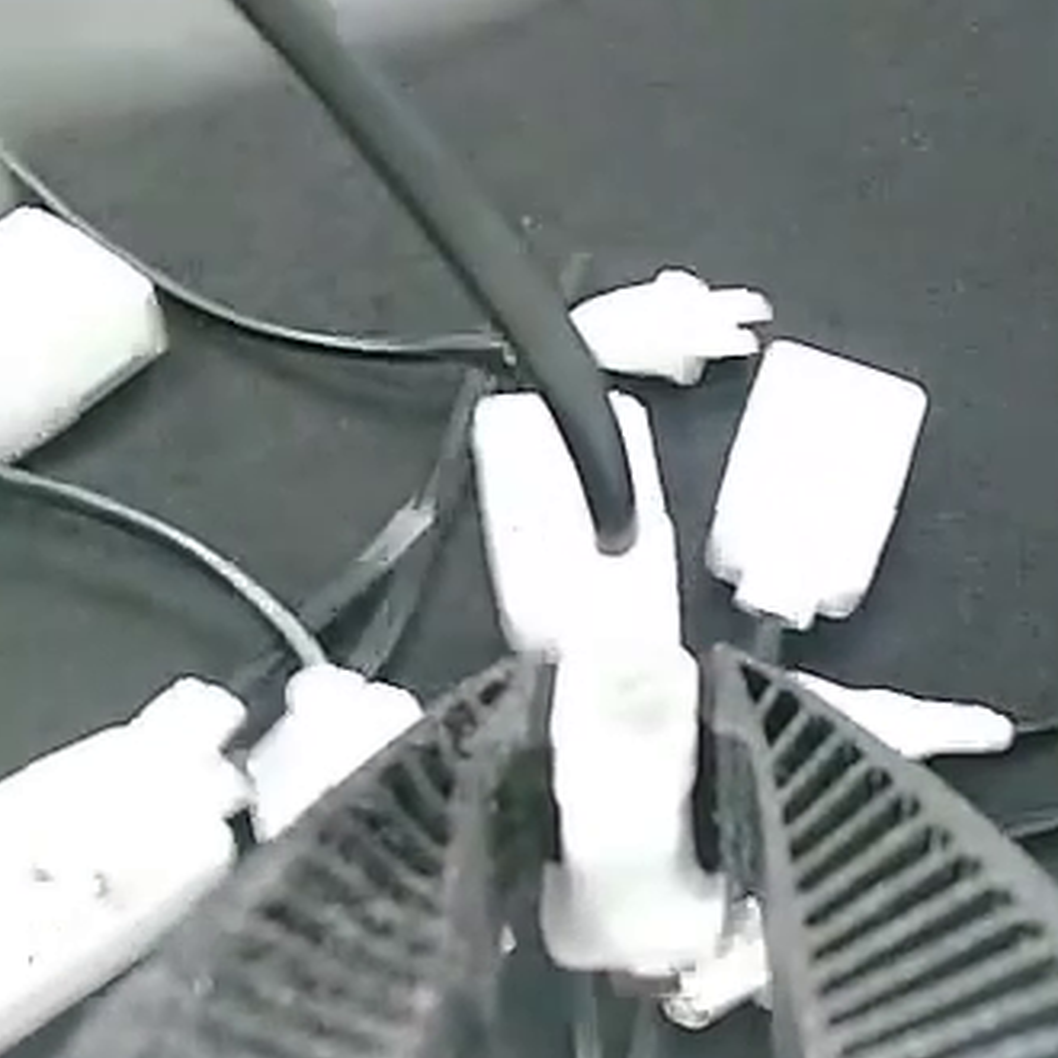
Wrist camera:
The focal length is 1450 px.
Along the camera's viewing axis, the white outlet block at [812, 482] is 28 centimetres out.
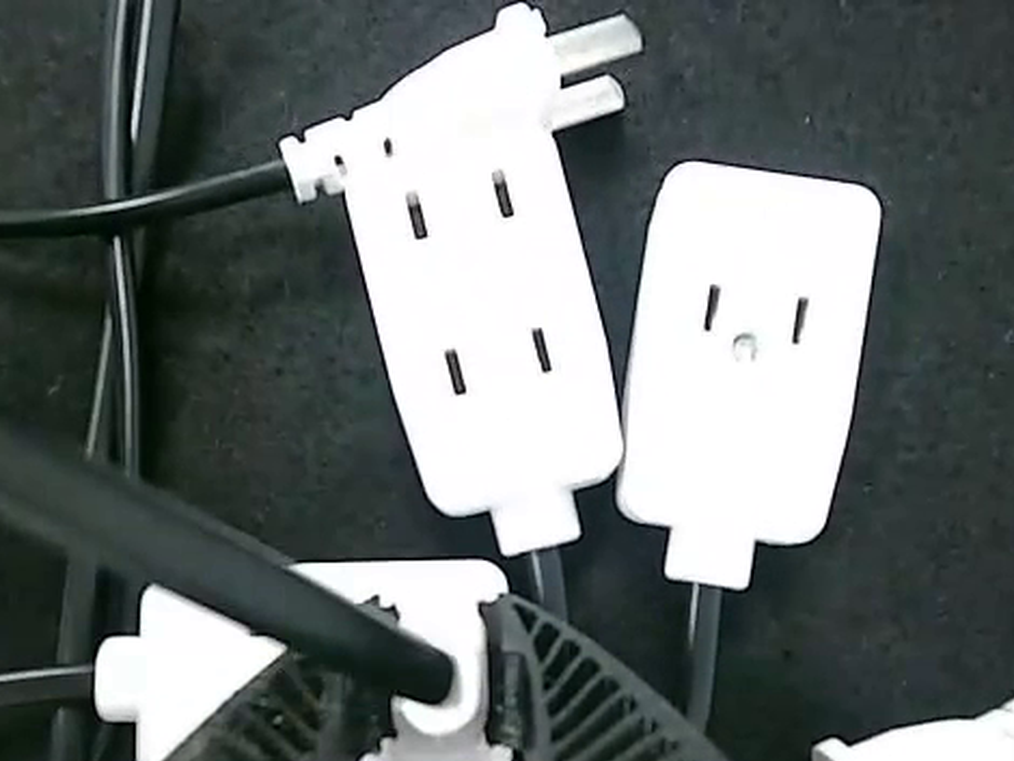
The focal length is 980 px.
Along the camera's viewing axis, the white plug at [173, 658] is 12 centimetres out.
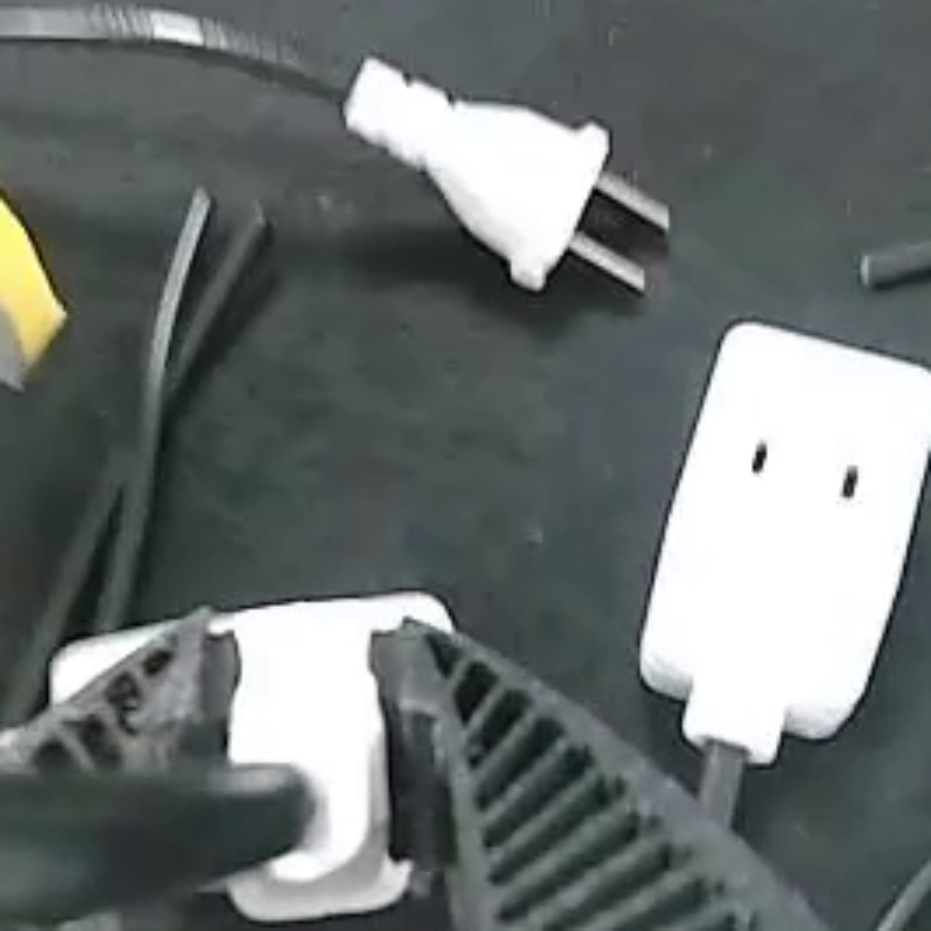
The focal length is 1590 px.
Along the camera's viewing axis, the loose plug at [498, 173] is 24 centimetres out.
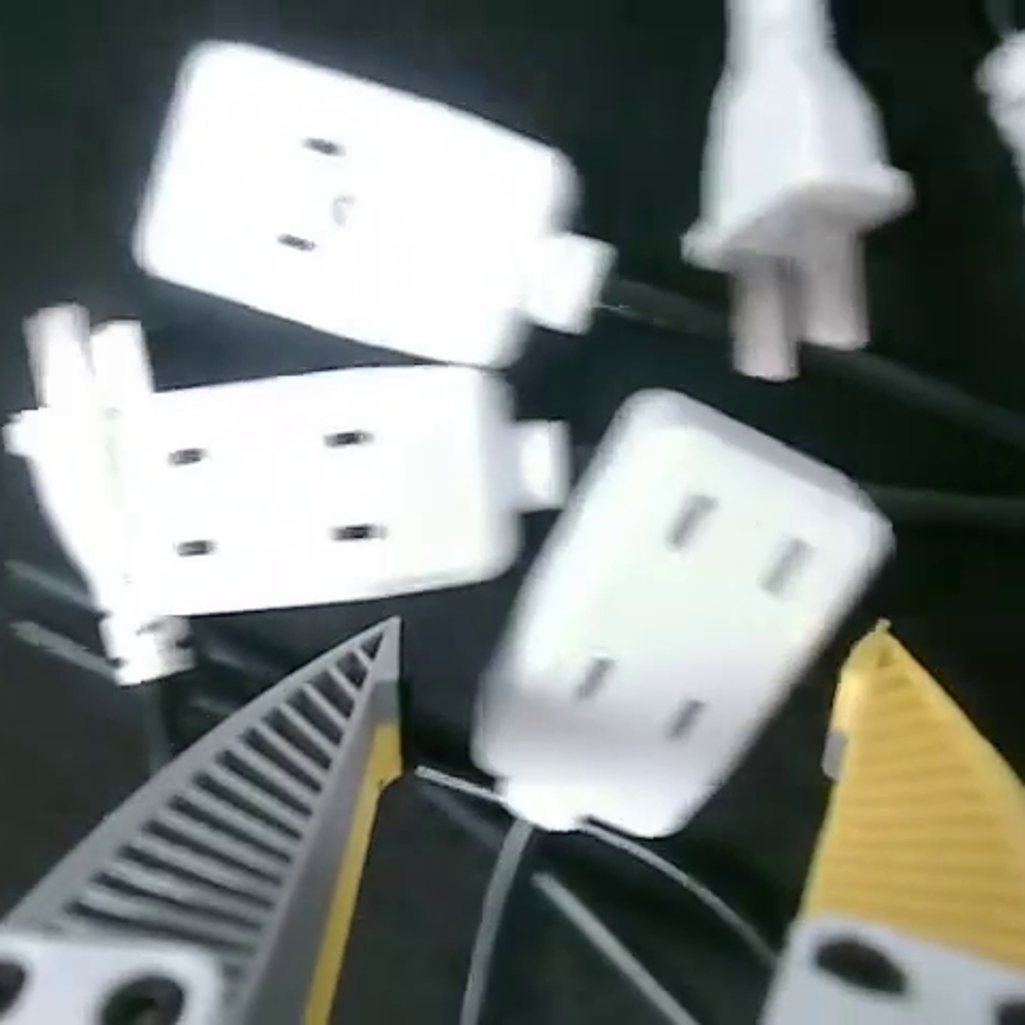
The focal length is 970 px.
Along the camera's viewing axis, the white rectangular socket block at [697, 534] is 11 centimetres out.
